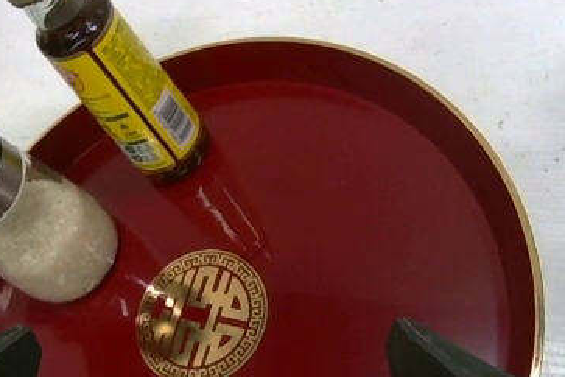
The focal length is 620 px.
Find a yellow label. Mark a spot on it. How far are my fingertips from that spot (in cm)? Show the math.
Where the fingertips would meet: at (211, 337), depth ~ 14.9 cm
Yellow label: at (120, 81), depth ~ 27.4 cm
Forward = object depth - fingertip depth = 27.4 - 14.9 = 12.5 cm
Right of the fingertips ~ -4.5 cm
Down from the fingertips ~ -9.8 cm
Distance = sqrt(forward**2 + right**2 + down**2) = sqrt(12.5**2 + (-4.5)**2 + (-9.8)**2) = 16.5 cm
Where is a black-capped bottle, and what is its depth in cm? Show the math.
Pixel: (84, 38)
Edges: (56, 69), (120, 17)
Size in the image = sqrt((120 - 56)**2 + (69 - 17)**2) = 82 px
Physical size ~ 3.5 cm
Distance = focal length * physical size / size in the image = 620 * 3.5 / 82 = 26.5 cm
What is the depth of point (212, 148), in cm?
34.2
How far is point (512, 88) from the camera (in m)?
0.294
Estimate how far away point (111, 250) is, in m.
0.328
